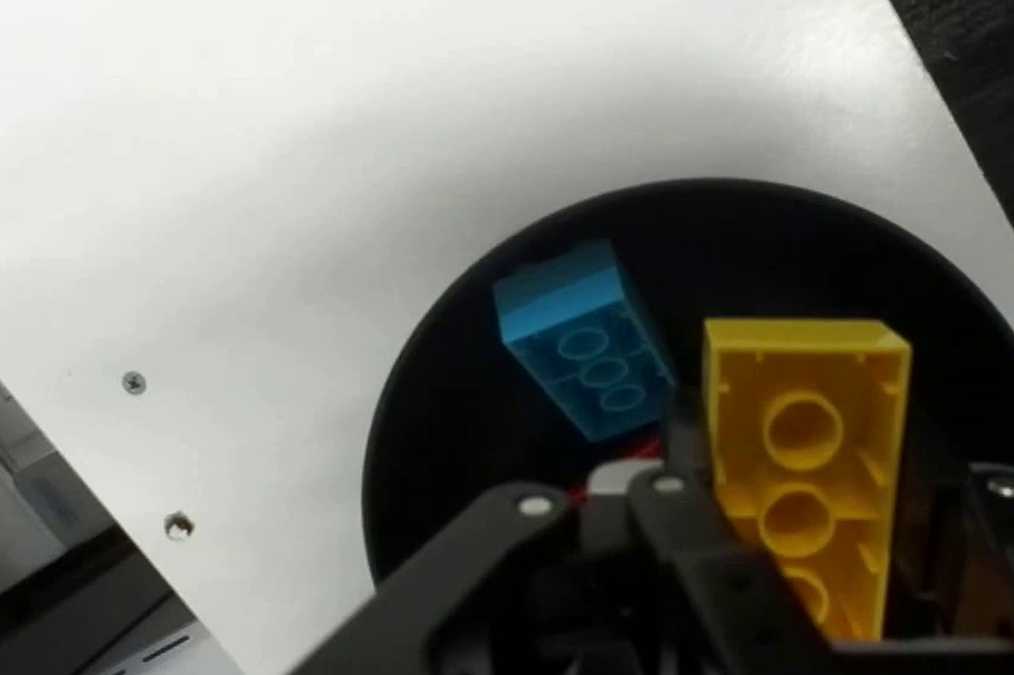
(1) Verify: width of the blue brick @ x=583, y=341 > 7 cm? Return JSON.
Solution: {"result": false}
(2) Which would the camera see as farther away: the yellow brick @ x=800, y=473 or the black bowl @ x=813, y=246? Return JSON.
Solution: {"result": "black bowl"}
(3) Quick one: depth of the blue brick @ x=583, y=341 (centimetres)? No need to be exact. Return JSON.
Solution: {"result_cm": 22}
